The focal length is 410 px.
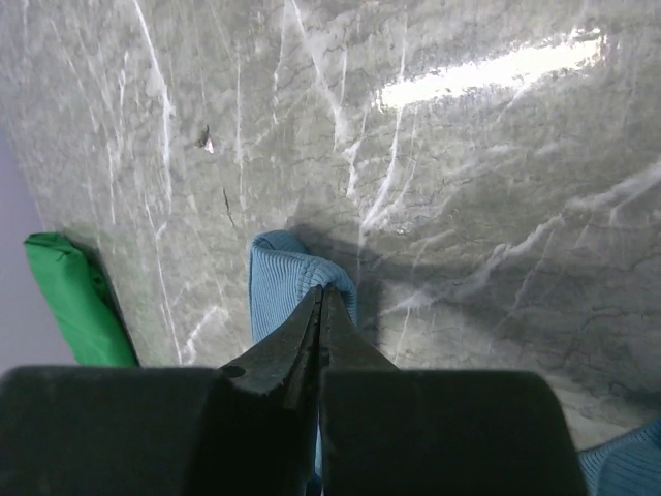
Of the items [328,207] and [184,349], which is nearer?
[328,207]

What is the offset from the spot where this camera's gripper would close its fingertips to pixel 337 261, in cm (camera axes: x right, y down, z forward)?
(0.5, -1.2, 2.4)

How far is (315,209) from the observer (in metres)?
0.171

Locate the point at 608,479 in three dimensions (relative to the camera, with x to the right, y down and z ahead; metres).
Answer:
(0.077, 0.066, 0.114)

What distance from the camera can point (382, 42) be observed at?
0.125 metres

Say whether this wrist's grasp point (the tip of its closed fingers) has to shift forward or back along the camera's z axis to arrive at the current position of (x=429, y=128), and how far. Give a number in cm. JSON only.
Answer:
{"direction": "back", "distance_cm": 2.5}

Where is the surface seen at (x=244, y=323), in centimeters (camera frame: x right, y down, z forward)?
(-5.8, 4.8, 25.1)

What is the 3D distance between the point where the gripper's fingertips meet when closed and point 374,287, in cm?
2.4

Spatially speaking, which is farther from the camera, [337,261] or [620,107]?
[337,261]

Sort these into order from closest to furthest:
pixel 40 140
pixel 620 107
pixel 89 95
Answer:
pixel 620 107 < pixel 89 95 < pixel 40 140

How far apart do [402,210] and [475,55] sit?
0.174 ft

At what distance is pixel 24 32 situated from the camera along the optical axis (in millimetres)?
342

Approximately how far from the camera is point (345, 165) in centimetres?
15.2

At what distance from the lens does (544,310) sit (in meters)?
0.119

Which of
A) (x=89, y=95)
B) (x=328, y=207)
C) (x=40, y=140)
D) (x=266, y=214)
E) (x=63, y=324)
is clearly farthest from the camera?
(x=63, y=324)

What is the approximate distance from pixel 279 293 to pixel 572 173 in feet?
0.393

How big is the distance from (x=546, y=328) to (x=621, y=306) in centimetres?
2.1

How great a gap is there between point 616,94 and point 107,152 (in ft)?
1.064

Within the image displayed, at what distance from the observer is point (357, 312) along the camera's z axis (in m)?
0.173

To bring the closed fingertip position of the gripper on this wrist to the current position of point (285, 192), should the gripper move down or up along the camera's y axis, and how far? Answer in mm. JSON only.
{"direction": "up", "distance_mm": 42}

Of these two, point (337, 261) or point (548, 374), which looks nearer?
point (548, 374)

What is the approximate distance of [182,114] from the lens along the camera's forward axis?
0.217m

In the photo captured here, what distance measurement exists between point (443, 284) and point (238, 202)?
4.62 inches

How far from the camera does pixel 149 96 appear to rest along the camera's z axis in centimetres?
23.5

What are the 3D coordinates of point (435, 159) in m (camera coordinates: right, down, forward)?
(0.030, -0.027, 0.126)

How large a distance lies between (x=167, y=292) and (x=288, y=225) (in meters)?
0.183

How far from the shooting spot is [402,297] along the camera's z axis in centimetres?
15.5
